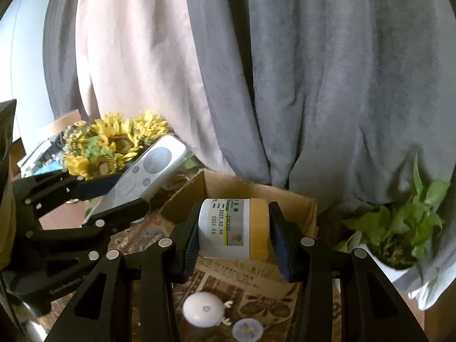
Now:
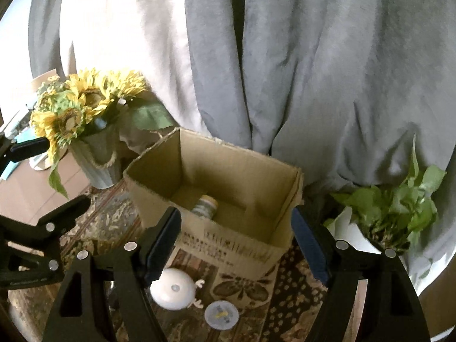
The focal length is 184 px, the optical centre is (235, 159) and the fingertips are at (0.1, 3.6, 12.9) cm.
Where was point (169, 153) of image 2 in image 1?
[197, 192]
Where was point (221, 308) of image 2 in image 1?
[247, 324]
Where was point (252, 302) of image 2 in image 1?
[275, 319]
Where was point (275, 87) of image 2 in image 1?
[286, 126]
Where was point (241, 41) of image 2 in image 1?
[252, 86]
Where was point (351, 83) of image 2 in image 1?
[354, 112]
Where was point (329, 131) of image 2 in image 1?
[339, 161]
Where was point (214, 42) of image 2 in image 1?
[229, 91]
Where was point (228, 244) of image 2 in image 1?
[254, 269]
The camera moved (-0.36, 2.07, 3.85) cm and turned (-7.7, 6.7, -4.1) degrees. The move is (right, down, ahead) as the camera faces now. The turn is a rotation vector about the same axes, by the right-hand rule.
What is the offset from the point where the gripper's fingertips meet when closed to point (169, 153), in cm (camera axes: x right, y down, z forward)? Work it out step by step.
Match in image 1: (197, 192)
Lens distortion: too large to triangulate
Depth ≈ 32.0 cm
Right of the camera ≈ -12.0 cm
Down from the camera ≈ -1.2 cm
Offset = (right, down, depth) - fingertips = (-12.0, -1.2, 32.0) - (0.1, 3.6, 12.9) = (-12.1, -4.8, 19.1) cm
Between the fingers? no
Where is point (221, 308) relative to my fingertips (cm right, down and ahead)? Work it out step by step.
Match in image 1: (247, 324)
Lens distortion: too large to triangulate
Depth ≈ 20.5 cm
Right of the camera ≈ -2.1 cm
Down from the camera ≈ 22.1 cm
Offset = (right, down, depth) - fingertips = (-2.1, 22.1, 20.5) - (0.1, 3.6, 12.9) = (-2.2, 18.5, 7.6) cm
Between the fingers? no
